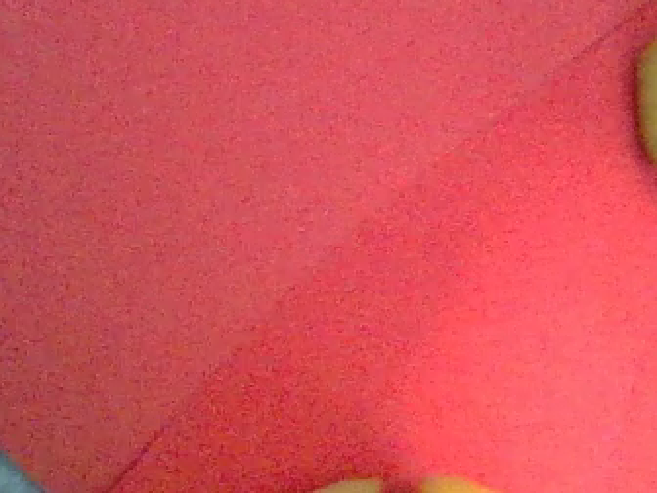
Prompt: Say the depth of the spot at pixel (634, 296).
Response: 10.3 centimetres

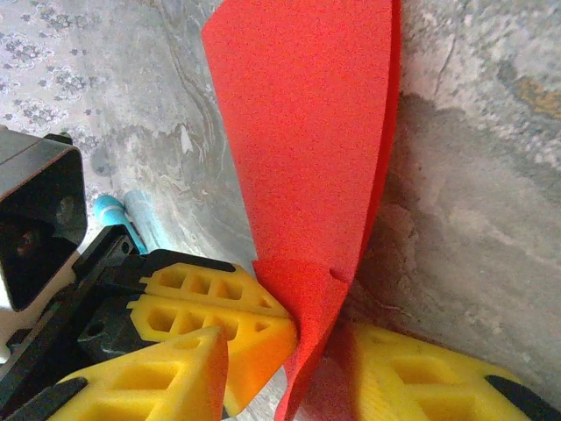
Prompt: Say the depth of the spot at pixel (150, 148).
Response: 31.1 centimetres

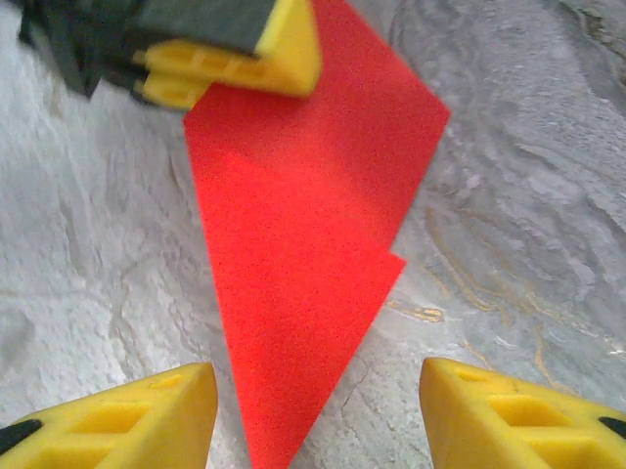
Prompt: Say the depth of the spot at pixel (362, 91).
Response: 17.5 centimetres

